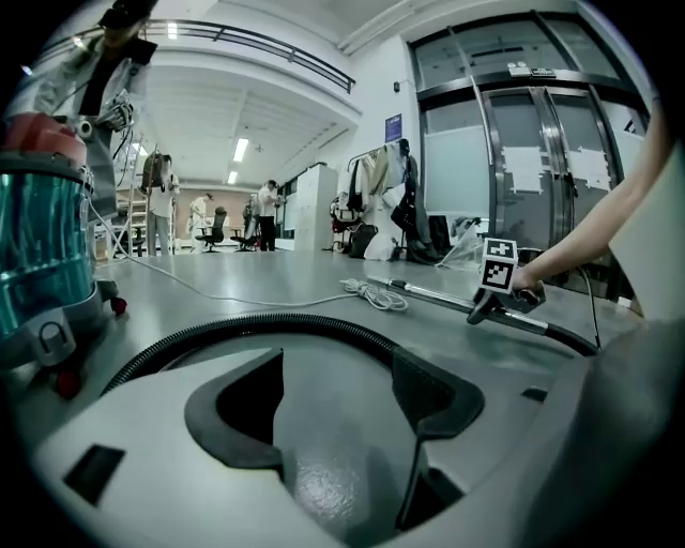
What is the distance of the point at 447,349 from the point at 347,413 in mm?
249

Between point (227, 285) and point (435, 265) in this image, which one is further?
point (435, 265)

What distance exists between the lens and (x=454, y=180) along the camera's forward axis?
178.0 cm

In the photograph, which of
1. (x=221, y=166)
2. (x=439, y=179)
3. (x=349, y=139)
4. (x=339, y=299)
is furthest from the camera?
(x=221, y=166)

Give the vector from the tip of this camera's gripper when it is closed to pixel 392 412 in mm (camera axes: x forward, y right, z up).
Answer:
(49, 54, -123)

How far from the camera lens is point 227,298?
443mm

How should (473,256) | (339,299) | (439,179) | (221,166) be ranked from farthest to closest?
1. (221,166)
2. (439,179)
3. (473,256)
4. (339,299)

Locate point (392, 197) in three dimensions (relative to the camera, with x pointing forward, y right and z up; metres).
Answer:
(1.759, 0.589, 0.862)

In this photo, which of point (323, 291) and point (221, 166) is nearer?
point (323, 291)

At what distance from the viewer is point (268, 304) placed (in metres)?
0.443

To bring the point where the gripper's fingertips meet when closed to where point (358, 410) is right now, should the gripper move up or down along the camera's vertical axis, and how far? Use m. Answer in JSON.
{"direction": "down", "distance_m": 0.119}

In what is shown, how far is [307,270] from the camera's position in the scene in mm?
966

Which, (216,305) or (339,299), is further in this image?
(339,299)

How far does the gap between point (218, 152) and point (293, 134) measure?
7.171 ft

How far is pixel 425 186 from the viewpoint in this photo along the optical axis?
6.887ft

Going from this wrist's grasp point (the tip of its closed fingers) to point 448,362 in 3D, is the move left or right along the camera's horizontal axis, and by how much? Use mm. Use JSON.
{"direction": "right", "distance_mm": 191}

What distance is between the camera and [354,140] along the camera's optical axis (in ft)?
8.325

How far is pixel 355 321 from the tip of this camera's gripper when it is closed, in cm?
30.2

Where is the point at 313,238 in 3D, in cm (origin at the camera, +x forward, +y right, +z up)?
(295.9, -53.5, 61.4)

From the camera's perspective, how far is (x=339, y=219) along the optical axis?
2.418 metres

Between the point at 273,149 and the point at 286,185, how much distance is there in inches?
88.10

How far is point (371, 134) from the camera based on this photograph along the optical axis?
223.1cm

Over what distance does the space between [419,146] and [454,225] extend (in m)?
1.289

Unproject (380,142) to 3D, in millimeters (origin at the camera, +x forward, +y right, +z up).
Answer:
(2137, 610, 2027)

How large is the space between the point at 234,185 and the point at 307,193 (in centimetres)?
479.4

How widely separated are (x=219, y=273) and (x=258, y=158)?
5.060 m

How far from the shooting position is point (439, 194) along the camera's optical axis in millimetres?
1971
